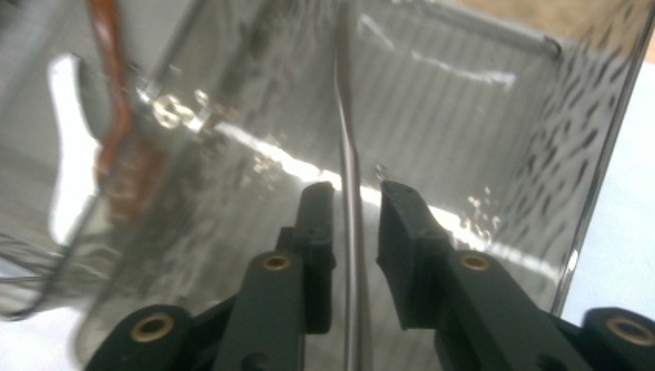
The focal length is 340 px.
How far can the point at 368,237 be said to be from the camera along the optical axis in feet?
0.650

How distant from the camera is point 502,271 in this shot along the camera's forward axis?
6.8 cm

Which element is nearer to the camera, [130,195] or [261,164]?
[130,195]

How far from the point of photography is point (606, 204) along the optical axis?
203 mm

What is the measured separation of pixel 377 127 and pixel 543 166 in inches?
3.64

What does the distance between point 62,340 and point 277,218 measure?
14.4cm

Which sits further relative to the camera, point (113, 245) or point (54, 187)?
point (54, 187)

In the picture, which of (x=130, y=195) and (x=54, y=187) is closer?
(x=130, y=195)

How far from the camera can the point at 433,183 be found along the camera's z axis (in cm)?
20.3

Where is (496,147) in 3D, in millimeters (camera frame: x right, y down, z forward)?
(105, -23, 206)

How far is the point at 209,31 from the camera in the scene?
0.158 m

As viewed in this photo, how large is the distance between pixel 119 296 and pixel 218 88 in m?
0.109

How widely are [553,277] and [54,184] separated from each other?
276 millimetres

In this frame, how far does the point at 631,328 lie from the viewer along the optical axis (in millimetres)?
58

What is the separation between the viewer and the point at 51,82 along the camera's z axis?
226 millimetres

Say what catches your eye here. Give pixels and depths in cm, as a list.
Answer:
- thin metal utensil [348, 155]: 20.6 cm

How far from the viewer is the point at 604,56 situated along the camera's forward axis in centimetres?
15.5

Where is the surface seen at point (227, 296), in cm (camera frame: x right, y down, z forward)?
(-5.7, 6.4, 19.4)
